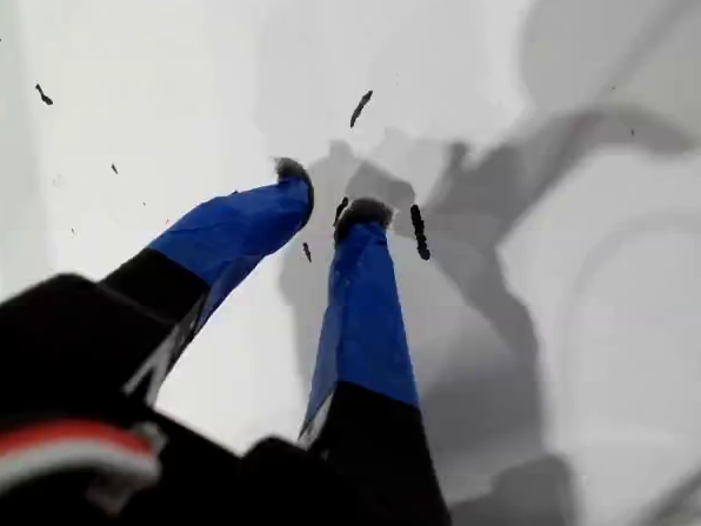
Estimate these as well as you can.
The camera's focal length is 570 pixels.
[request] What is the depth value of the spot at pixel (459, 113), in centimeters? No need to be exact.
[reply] 16
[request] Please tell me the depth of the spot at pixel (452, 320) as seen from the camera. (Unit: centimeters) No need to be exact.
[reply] 18
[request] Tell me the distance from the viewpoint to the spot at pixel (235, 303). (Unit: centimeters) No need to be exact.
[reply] 22
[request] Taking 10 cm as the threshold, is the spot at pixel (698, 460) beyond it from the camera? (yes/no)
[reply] yes
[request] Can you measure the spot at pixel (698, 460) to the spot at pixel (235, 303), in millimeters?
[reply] 153
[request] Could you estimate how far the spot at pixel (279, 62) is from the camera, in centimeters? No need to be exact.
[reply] 18
